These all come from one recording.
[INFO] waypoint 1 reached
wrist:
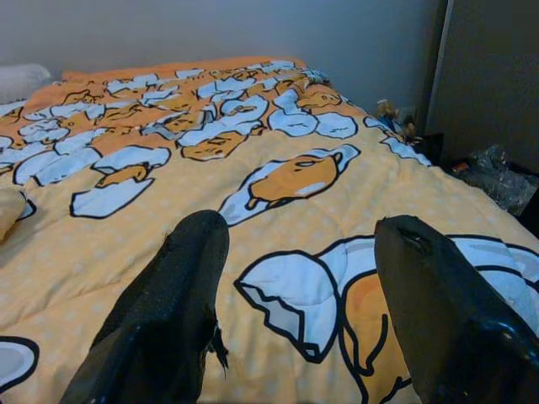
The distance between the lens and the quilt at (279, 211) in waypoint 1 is four hundred thirty millimetres.
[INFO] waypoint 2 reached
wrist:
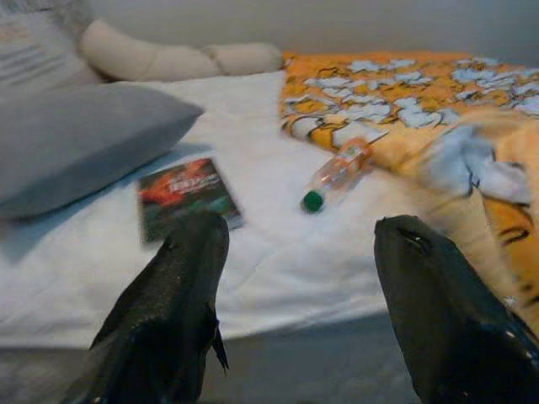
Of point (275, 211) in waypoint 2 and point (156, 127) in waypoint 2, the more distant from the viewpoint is point (156, 127) in waypoint 2.
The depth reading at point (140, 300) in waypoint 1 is sixty-four millimetres.
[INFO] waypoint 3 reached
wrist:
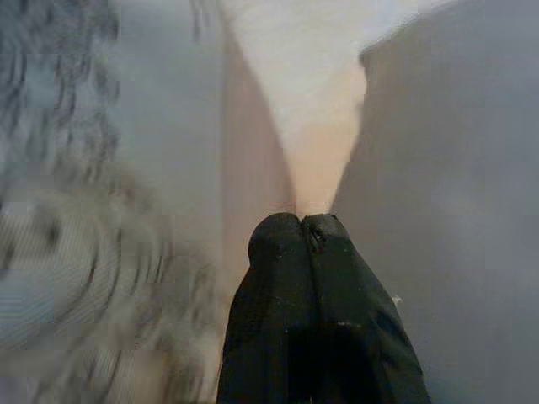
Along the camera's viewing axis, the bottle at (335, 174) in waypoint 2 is five hundred forty-seven millimetres out.
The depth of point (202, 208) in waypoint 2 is five hundred ten millimetres.
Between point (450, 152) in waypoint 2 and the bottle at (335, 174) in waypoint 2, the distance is one hundred sixty-five millimetres.
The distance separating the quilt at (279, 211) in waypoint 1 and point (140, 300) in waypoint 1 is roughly three hundred sixty-seven millimetres.
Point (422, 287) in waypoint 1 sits seventy-five millimetres from the camera.
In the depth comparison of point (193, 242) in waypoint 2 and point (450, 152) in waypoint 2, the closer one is point (193, 242) in waypoint 2.
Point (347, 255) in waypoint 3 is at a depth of seventy-five millimetres.
